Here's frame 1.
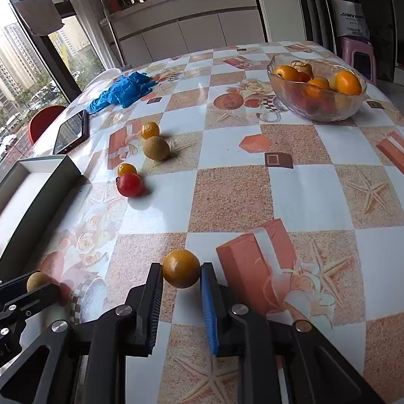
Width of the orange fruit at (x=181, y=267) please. 21 millimeters.
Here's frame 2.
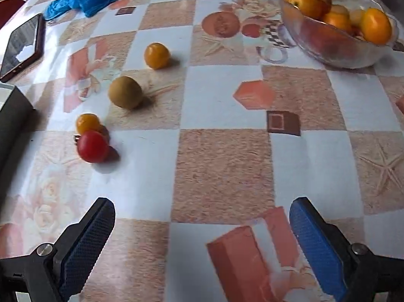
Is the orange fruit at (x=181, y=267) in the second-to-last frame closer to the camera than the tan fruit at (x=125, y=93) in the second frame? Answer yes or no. Yes.
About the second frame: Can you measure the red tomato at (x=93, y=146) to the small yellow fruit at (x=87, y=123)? 23 millimeters.
